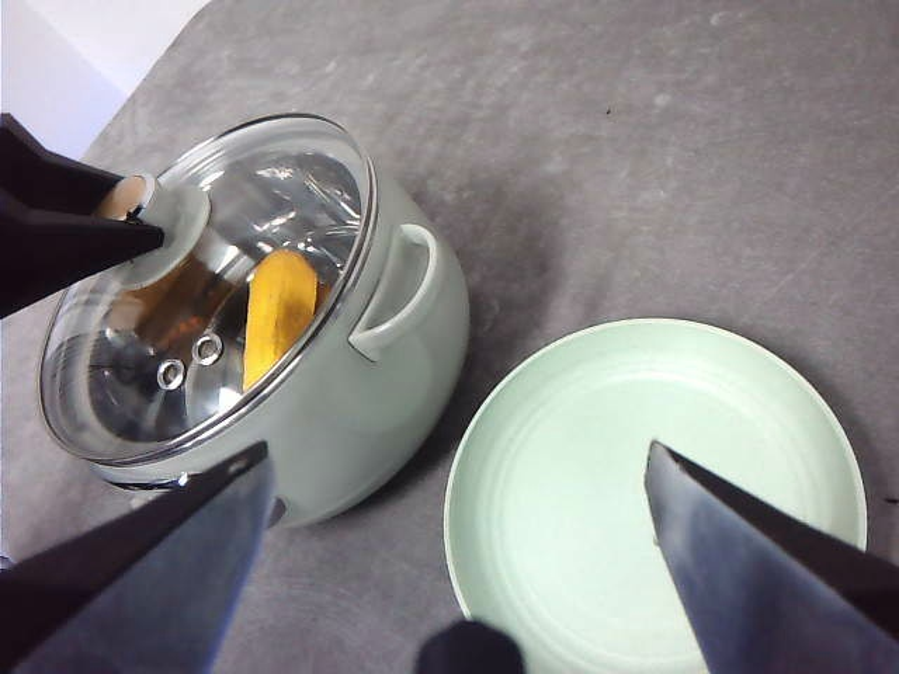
How far must I push the gripper forward so the fingertips line up with the yellow-orange corn at (x=278, y=312) (centimeters)? Leave out the unit.
26.8
Test item: indicate whether the yellow-orange corn at (x=278, y=312) is located left or right of the gripper.
left
